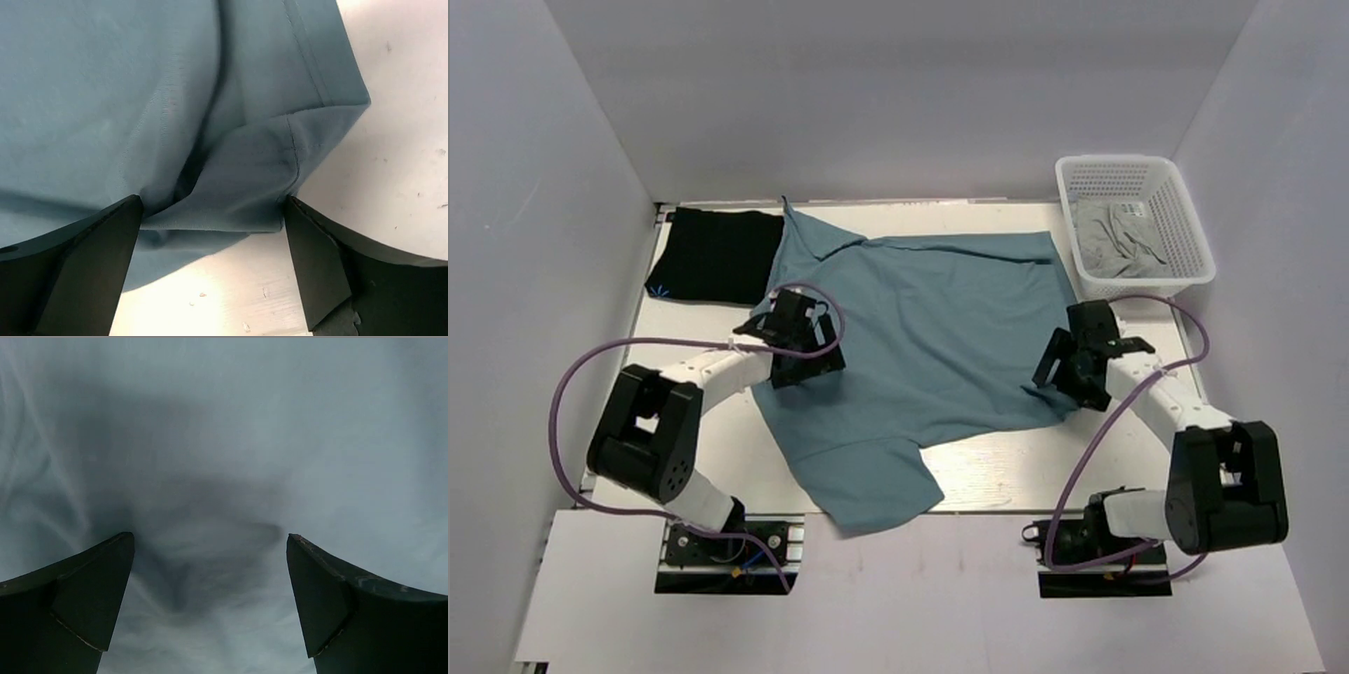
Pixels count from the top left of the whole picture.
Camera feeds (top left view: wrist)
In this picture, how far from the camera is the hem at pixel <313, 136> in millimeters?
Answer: 143 millimeters
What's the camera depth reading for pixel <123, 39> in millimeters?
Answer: 138 millimeters
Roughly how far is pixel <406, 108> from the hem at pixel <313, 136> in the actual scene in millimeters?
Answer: 49 millimeters
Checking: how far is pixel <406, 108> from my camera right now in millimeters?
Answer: 139 millimeters
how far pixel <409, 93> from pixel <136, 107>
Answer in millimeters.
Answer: 144 millimeters
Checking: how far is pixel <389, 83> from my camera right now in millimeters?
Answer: 135 millimeters
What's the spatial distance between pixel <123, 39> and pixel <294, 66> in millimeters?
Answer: 88 millimeters
